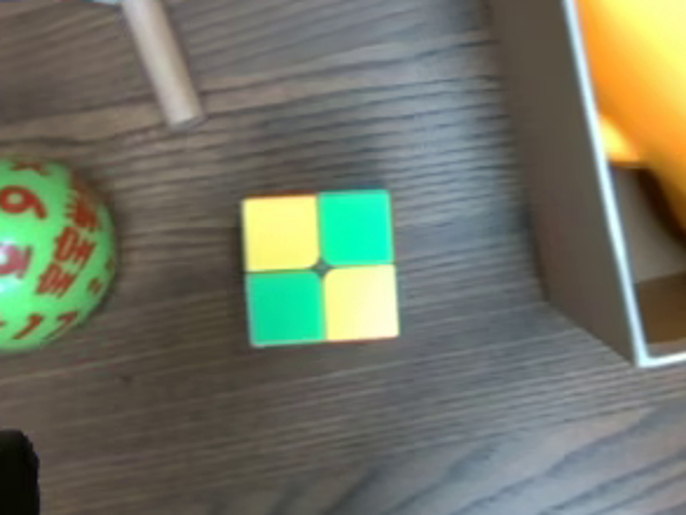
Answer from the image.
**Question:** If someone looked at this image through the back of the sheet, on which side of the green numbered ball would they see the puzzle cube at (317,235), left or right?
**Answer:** Left.

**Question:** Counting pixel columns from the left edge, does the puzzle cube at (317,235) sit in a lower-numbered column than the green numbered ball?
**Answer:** No.

